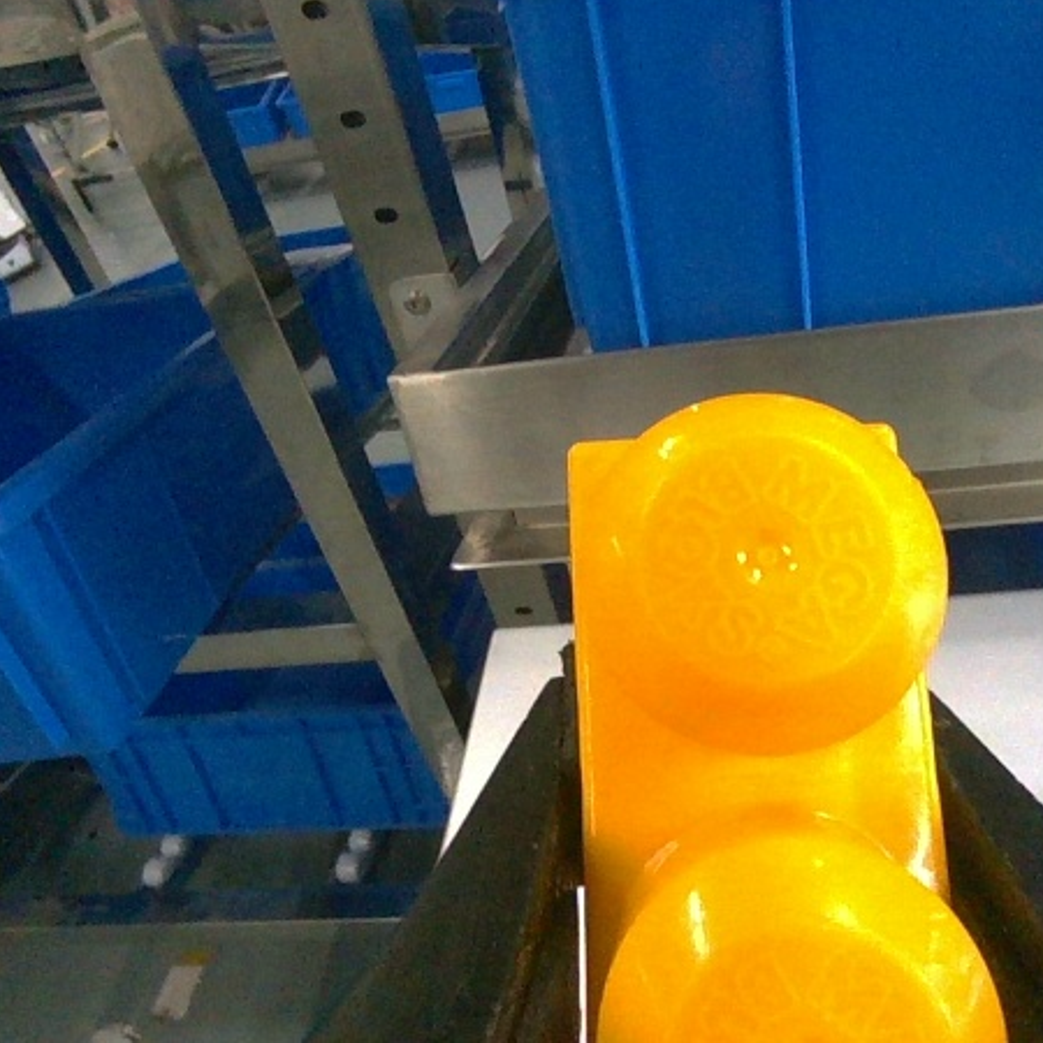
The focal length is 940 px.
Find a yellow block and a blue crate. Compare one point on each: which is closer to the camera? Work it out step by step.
Yellow block: pixel (761, 550), depth ~ 6.9 cm
Blue crate: pixel (86, 487), depth ~ 54.1 cm
Comparison: 6.9 < 54.1
Closer: yellow block
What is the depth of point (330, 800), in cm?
97.2
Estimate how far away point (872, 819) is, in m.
0.074
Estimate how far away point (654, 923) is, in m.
0.067
